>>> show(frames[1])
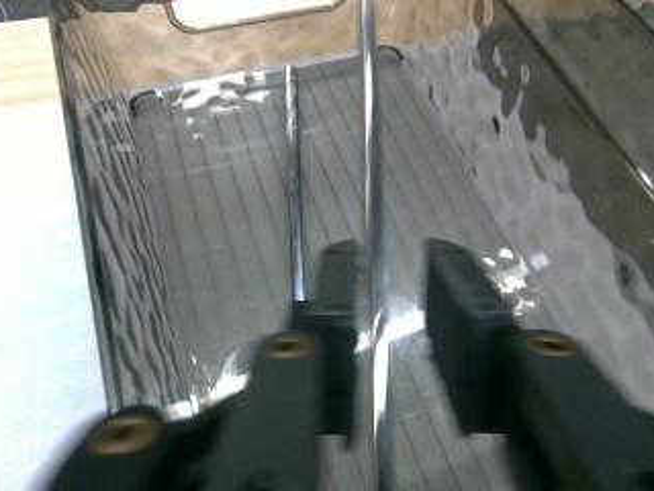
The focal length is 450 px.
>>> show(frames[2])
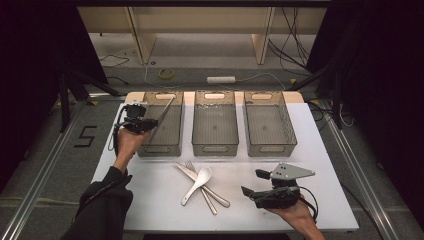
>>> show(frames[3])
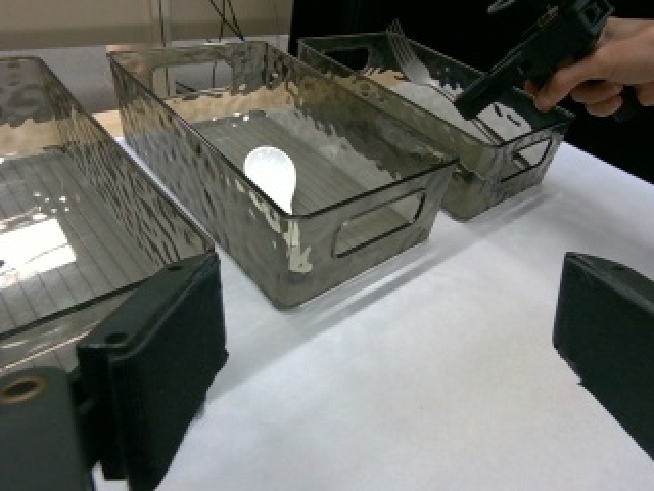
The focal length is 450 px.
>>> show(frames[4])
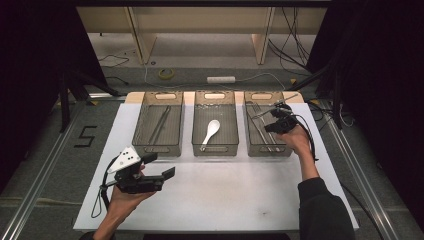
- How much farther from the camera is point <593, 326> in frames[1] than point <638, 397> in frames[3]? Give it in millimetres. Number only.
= 89
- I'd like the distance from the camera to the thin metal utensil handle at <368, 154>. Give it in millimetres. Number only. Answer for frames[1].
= 216
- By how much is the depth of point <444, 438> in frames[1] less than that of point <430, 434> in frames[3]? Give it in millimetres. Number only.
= 74
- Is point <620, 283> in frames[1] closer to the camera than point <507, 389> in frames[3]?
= Yes.
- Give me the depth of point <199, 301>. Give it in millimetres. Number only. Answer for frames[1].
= 181
